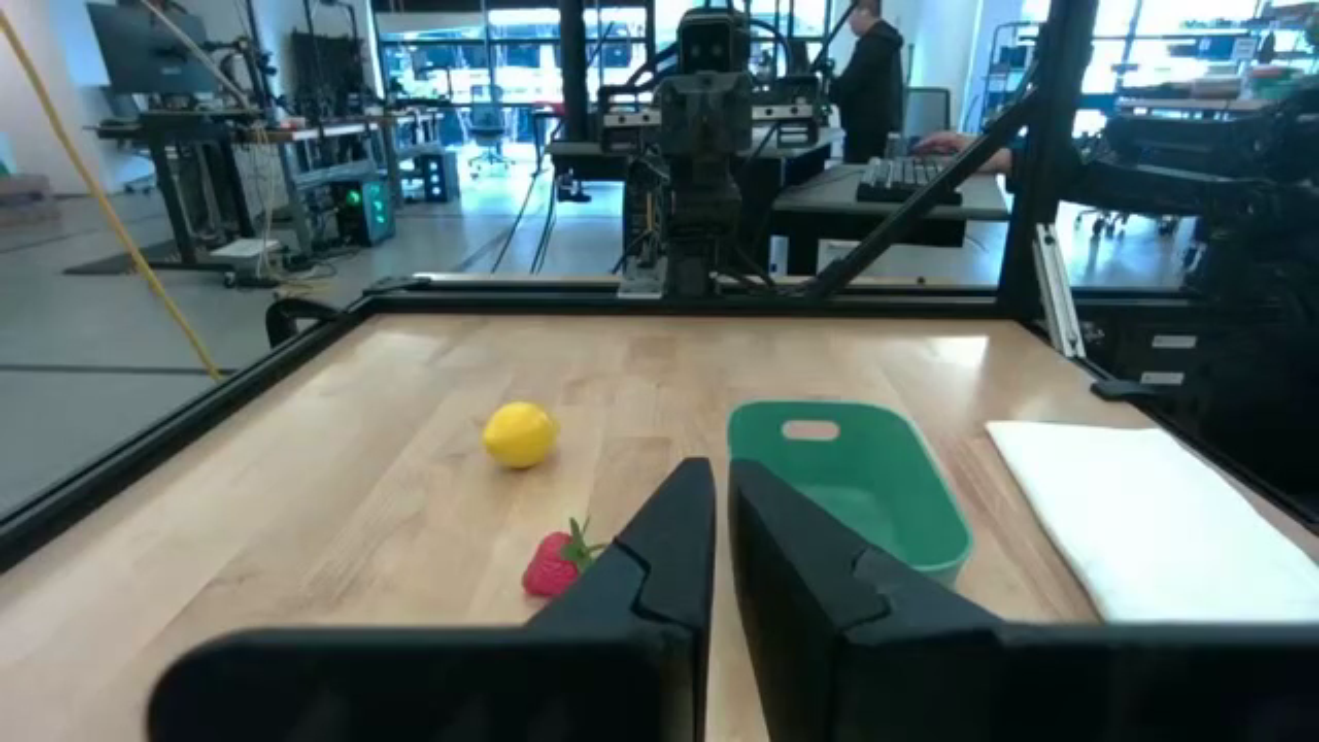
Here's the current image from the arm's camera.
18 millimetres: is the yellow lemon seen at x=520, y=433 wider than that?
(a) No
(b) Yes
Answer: b
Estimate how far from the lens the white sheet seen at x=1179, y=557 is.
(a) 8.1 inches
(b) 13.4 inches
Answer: b
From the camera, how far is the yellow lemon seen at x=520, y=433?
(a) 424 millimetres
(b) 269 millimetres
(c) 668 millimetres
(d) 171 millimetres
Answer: a
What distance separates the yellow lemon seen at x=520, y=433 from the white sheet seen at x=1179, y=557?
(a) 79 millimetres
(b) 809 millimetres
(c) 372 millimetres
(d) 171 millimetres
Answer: c
